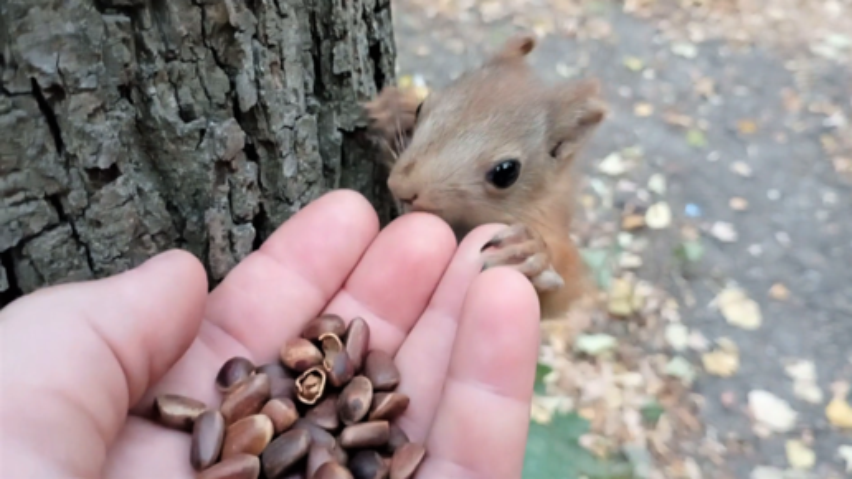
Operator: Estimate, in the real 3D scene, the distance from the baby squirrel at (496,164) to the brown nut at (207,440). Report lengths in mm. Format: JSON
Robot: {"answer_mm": 119}
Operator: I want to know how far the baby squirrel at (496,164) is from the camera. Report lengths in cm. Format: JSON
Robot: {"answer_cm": 34.3}
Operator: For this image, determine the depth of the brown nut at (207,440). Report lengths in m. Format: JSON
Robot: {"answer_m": 0.270}
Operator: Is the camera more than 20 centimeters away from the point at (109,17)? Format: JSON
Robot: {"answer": true}
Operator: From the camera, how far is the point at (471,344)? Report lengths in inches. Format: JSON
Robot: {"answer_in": 10.7}
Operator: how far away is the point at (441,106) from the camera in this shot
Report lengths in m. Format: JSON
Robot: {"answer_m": 0.348}
